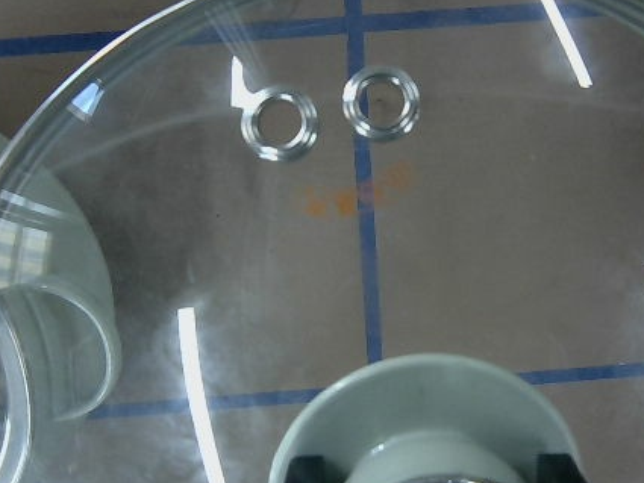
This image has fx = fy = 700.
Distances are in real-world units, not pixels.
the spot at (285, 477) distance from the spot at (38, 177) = 85mm.
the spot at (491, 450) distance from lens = 149mm.
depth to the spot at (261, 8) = 145mm.
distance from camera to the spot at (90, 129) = 160mm.
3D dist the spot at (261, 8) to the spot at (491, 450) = 105mm.
